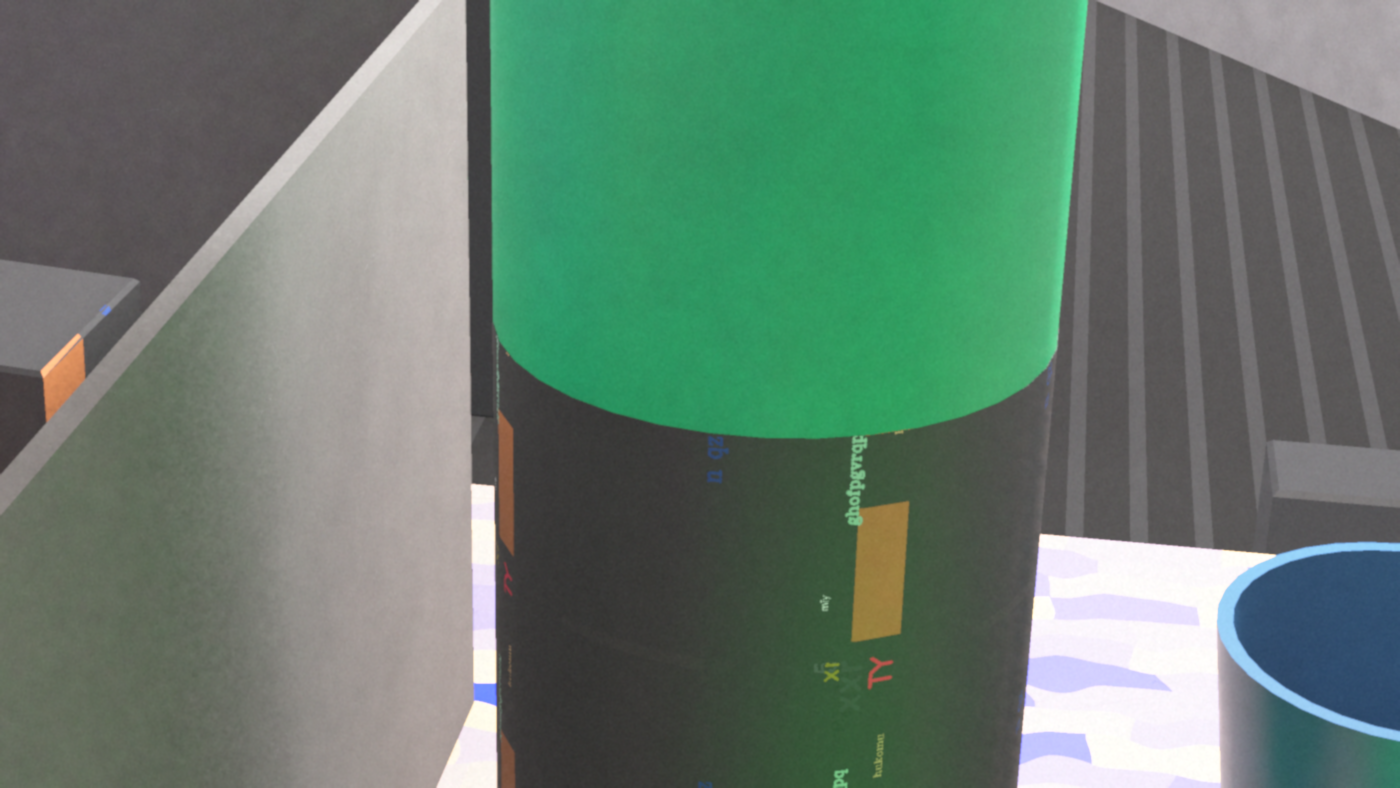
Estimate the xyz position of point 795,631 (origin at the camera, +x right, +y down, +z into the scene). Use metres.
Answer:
(0.014, 0.035, 0.386)

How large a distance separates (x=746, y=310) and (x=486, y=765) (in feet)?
0.776

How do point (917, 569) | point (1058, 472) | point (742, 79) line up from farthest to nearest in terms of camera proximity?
point (1058, 472)
point (917, 569)
point (742, 79)

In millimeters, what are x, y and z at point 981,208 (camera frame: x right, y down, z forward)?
(39, -26, 368)

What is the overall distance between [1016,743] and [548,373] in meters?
0.103

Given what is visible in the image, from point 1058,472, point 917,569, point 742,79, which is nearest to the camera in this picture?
point 742,79

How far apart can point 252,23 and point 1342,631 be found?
0.246m

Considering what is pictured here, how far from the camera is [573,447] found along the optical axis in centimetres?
38.7

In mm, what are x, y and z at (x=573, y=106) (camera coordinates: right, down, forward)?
(-17, -40, 365)

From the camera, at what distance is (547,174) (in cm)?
37.4

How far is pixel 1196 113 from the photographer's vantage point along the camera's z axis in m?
3.426

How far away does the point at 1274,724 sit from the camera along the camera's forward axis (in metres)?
0.451

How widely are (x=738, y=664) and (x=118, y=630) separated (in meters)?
0.090

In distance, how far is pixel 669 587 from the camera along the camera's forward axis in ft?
1.268

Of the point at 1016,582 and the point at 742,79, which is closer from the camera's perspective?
the point at 742,79

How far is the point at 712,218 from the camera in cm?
36.1

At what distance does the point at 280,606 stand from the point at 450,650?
0.136 m

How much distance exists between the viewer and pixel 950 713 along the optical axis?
404 millimetres

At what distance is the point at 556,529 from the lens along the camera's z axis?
39.6 cm

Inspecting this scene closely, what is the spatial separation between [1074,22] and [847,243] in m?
0.047

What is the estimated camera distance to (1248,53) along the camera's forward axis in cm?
361.5

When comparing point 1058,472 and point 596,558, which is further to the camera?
point 1058,472
